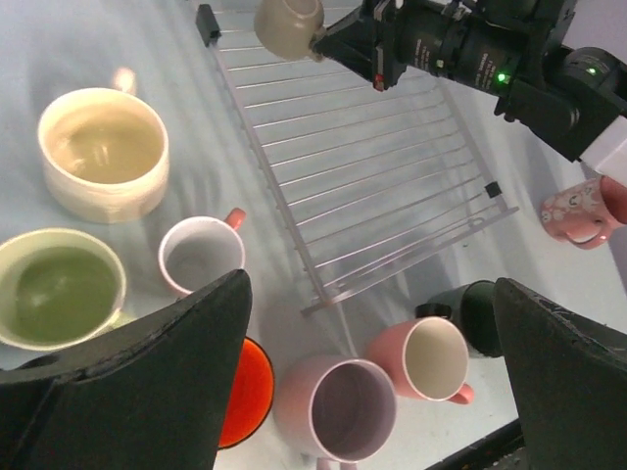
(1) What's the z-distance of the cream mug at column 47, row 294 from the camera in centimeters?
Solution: Approx. 35.9 centimeters
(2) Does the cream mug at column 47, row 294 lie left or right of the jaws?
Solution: Left
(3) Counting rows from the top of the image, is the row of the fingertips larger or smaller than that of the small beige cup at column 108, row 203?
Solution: Larger
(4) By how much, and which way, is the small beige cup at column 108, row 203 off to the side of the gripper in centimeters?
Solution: 22.5 centimeters to the left
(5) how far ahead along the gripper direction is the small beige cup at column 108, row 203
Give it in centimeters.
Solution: Approx. 16.9 centimeters
